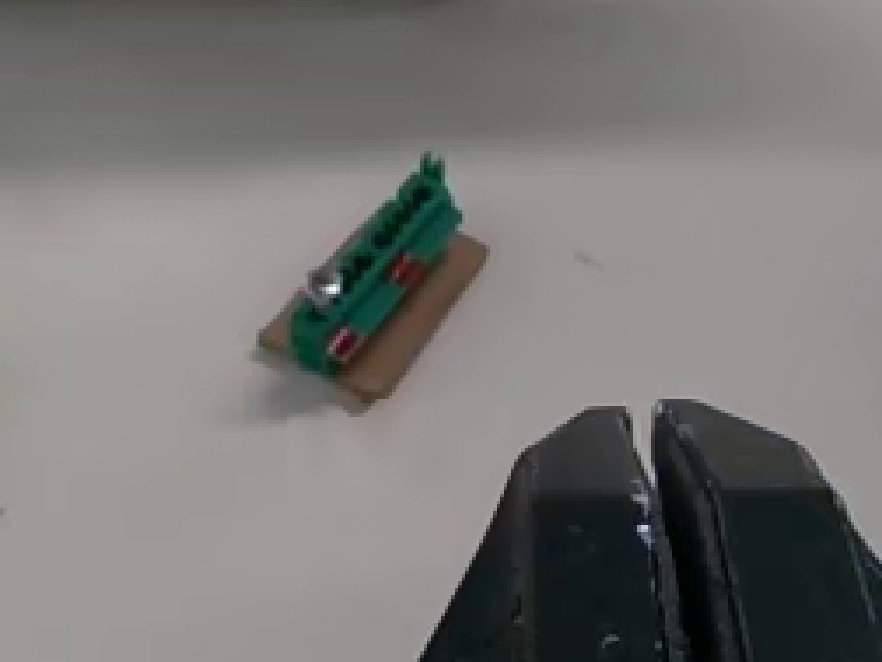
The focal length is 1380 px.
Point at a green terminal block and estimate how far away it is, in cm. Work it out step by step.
Position in the image: (358, 288)
Edges: (295, 359), (446, 189)
Span in the image = √((446 - 295)² + (359 - 189)²) = 227 px
Physical span ≈ 4.4 cm
Depth = focal length × physical span / span in the image = 1380 × 4.4 / 227 = 26.7 cm
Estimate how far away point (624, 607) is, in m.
0.070
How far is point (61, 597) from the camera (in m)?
0.231
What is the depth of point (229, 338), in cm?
26.8
